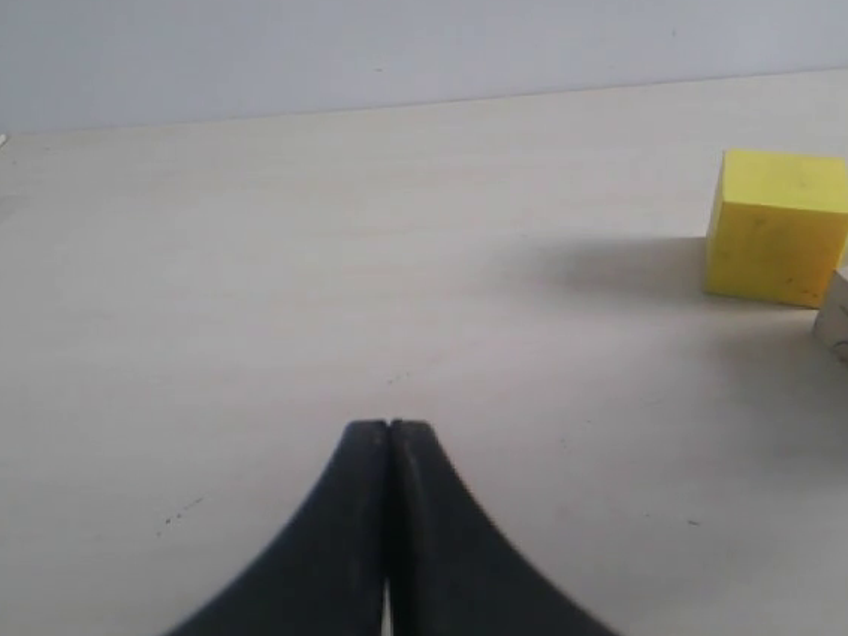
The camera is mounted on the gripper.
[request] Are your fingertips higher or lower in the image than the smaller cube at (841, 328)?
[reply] Lower.
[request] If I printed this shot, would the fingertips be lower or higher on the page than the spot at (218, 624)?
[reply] Higher.
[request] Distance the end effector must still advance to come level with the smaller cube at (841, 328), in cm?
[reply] 22.6
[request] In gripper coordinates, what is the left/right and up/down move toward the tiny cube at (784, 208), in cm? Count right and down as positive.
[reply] [19.4, 2.4]
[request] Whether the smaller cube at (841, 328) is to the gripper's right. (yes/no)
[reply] Yes.
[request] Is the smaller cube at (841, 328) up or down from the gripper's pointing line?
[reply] down
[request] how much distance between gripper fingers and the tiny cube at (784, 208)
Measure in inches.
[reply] 12.7
